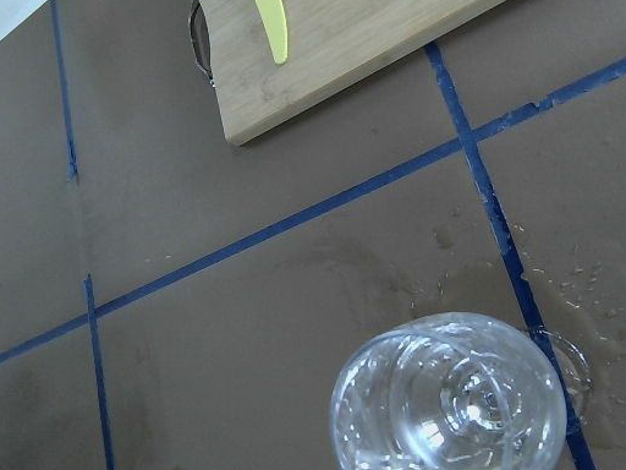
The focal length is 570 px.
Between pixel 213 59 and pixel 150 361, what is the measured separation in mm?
277

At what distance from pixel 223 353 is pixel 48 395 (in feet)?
0.757

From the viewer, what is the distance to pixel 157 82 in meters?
0.573

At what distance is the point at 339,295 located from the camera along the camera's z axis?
426mm

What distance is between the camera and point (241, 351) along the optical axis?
0.466 m

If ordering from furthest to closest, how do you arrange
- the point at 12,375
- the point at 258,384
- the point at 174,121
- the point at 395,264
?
1. the point at 12,375
2. the point at 174,121
3. the point at 258,384
4. the point at 395,264

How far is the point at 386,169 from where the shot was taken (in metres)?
0.421

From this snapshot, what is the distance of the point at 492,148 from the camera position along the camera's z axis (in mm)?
380

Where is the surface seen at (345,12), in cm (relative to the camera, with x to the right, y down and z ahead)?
(2.6, -17.4, 44.3)

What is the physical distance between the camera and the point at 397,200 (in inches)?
16.21

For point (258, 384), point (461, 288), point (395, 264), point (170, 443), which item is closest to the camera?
point (461, 288)

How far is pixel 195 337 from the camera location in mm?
495

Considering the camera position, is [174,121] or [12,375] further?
[12,375]

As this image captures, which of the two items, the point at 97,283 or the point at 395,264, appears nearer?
the point at 395,264

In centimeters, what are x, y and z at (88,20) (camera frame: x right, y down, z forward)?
(-25.2, -24.1, 65.0)

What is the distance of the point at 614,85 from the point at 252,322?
31.3 centimetres

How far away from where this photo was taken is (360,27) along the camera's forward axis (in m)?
0.433

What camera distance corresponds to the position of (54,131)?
65.1cm

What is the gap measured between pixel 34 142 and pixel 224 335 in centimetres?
36.4

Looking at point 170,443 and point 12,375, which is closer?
point 170,443

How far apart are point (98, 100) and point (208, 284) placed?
26.1 cm

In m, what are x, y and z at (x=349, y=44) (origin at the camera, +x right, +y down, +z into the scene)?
(0.028, -0.147, 0.437)

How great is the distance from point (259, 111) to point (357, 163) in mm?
100
